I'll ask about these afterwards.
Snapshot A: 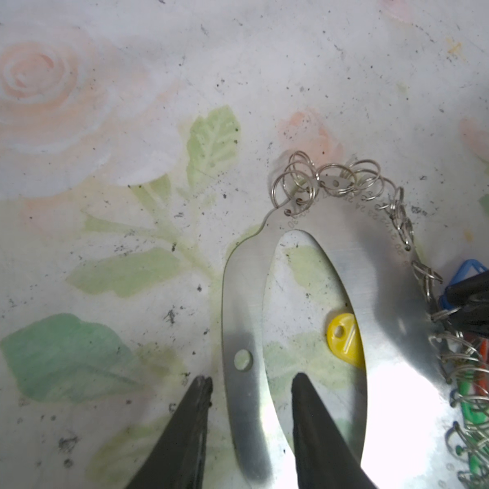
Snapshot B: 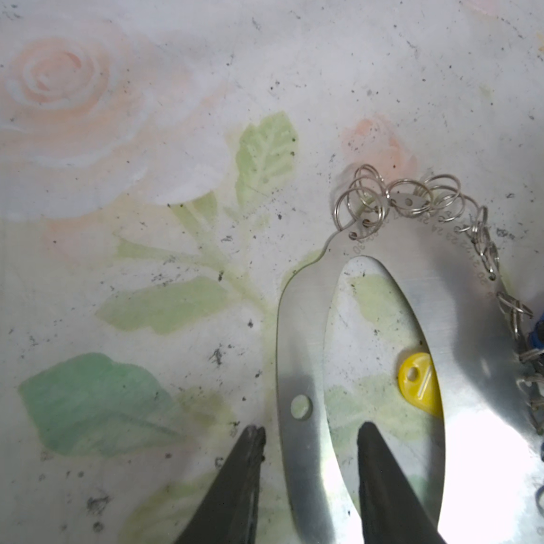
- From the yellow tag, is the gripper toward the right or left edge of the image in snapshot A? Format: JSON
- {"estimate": "left"}
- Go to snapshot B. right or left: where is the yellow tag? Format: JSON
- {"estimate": "right"}
